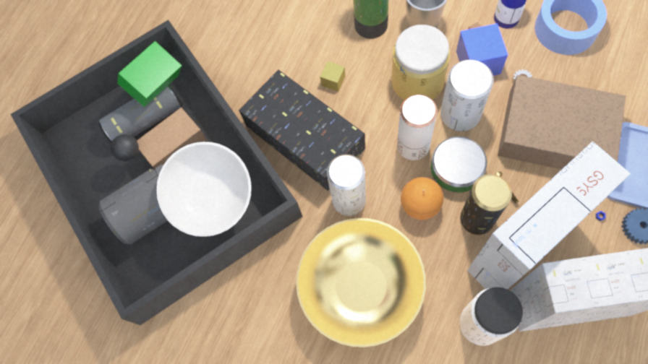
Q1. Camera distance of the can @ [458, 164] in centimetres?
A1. around 95.0 cm

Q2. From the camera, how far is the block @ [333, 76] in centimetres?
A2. around 102.4 cm

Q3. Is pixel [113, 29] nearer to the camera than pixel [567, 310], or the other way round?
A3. pixel [567, 310]

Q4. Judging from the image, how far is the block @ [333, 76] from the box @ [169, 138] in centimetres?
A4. around 28.7 cm

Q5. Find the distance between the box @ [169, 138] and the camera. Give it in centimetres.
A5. around 98.3 cm

